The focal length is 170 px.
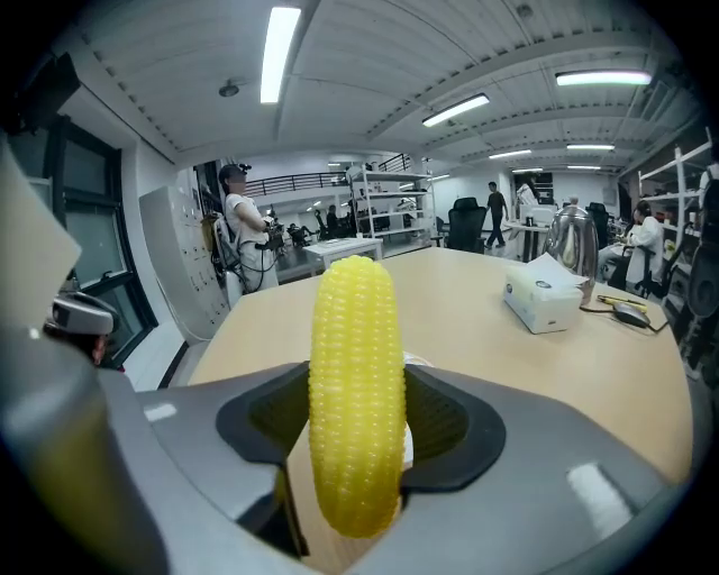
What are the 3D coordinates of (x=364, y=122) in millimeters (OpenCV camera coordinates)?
(72, -2969, 2498)

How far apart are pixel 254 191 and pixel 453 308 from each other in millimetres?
8174

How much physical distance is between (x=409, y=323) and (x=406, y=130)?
4.335 metres

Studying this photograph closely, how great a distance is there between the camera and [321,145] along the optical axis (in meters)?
2.836

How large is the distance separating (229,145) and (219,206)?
4346mm

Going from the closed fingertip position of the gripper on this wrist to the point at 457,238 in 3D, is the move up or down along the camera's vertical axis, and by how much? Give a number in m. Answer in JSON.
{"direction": "up", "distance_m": 0.590}

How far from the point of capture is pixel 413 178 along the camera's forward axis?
3.545 meters

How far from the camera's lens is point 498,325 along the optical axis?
0.247m

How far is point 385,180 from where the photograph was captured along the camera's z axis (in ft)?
11.372

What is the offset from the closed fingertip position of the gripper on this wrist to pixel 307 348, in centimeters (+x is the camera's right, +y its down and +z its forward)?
(-8.9, 6.9, 17.7)

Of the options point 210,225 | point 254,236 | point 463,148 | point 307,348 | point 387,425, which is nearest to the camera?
point 387,425

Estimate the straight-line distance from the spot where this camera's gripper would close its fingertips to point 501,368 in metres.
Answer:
0.212

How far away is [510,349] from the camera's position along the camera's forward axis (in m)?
0.192

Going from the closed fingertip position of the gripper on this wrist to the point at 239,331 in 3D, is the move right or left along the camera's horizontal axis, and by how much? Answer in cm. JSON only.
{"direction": "left", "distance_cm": 28.9}

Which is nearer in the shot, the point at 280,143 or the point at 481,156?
the point at 280,143

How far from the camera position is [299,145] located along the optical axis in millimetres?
2683

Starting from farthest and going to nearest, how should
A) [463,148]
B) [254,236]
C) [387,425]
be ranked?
[463,148], [254,236], [387,425]

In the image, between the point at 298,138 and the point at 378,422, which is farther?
the point at 298,138

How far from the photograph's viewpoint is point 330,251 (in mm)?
1298

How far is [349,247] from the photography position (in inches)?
52.37

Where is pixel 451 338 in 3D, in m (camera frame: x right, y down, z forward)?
(0.147, 0.094, 0.249)

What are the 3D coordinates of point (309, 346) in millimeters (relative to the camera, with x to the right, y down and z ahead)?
(-92, 119, 287)

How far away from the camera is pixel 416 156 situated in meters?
3.748

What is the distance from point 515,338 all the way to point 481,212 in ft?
7.005

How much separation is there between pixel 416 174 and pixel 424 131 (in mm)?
1080

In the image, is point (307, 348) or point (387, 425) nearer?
point (387, 425)

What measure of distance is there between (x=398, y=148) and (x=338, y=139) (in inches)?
59.85
